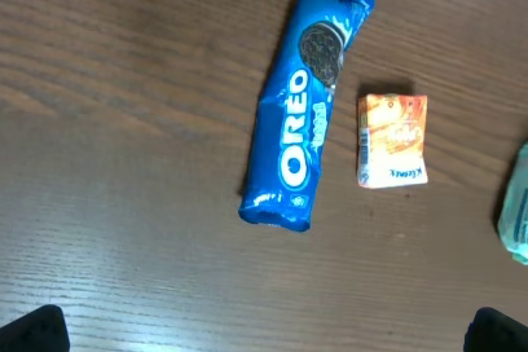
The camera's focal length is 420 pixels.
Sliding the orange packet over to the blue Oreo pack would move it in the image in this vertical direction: up.
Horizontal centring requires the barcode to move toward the left.
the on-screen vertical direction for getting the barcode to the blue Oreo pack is up
